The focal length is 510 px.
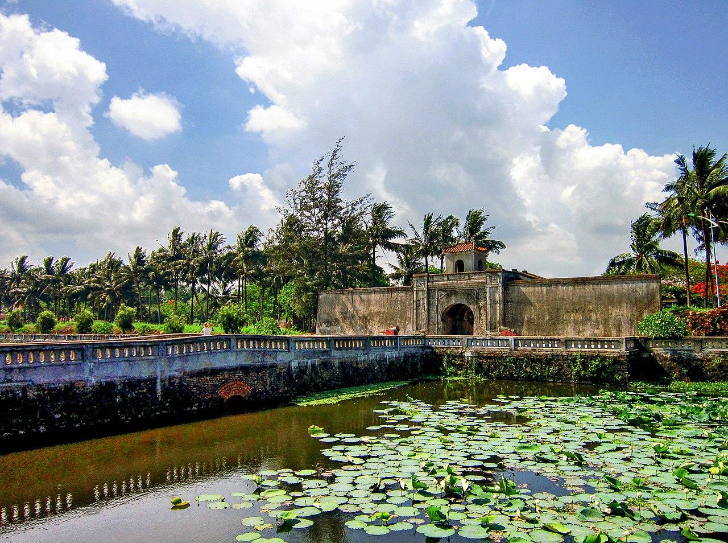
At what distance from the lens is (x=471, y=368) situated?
2289 centimetres

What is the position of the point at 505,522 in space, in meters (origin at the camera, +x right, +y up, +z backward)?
(1.81, -3.21, -6.55)

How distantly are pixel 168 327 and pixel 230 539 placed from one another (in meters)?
34.8

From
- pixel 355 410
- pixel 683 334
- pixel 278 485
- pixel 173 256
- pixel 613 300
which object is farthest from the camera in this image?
pixel 173 256

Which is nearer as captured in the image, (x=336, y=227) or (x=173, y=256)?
(x=336, y=227)

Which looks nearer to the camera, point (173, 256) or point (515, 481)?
point (515, 481)

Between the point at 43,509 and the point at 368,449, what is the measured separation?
547 centimetres

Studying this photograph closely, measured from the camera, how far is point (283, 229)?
125 feet

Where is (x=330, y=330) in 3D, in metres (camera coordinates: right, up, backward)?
(-2.22, -3.92, -34.09)

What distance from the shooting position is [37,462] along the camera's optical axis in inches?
384

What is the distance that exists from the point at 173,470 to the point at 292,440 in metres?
2.80

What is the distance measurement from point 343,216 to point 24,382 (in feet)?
93.1

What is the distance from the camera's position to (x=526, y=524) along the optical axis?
6.51 m

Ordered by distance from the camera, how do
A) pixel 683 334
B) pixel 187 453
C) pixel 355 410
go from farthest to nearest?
1. pixel 683 334
2. pixel 355 410
3. pixel 187 453

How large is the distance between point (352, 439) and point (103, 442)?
5508 millimetres

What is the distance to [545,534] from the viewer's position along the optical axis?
6129 mm

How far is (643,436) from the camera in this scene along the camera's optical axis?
428 inches

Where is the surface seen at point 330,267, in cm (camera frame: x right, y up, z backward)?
(-251, 27, -3797)

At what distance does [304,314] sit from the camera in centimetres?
3712

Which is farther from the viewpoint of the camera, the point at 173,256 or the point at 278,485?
the point at 173,256

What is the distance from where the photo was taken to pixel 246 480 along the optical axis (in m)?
8.74

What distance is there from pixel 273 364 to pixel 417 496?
9.72m

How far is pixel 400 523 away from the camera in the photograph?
6633 mm
